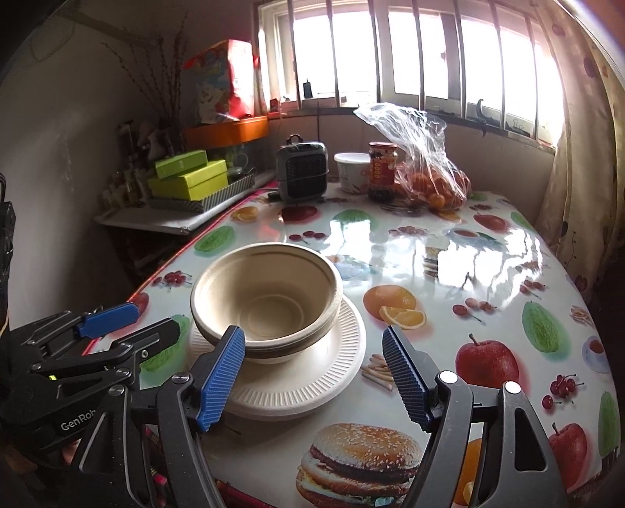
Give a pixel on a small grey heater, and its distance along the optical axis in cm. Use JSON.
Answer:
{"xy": [303, 172], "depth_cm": 49.5}

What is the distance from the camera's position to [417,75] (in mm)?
521

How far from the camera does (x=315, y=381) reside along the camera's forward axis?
18.5 centimetres

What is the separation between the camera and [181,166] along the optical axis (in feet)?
1.757

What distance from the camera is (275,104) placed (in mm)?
752

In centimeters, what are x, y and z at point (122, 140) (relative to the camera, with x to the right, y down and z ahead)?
(-87.3, -57.7, 73.7)

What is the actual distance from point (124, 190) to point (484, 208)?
1249 mm

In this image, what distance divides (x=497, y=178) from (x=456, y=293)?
590 mm

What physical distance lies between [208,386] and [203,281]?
149 mm

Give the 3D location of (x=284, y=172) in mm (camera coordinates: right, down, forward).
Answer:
(-57, -198, 483)

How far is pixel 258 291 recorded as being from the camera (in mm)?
249

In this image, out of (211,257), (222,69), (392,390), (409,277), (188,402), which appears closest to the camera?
(188,402)

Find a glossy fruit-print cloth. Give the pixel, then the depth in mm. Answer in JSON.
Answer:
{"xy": [488, 281], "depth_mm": 283}

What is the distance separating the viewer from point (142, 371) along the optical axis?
20.8 cm

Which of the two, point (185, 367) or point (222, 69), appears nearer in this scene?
point (185, 367)

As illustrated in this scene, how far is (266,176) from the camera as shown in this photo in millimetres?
795

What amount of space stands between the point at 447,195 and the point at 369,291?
0.336 metres

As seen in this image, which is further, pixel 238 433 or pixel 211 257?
pixel 211 257

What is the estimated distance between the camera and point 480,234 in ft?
1.276
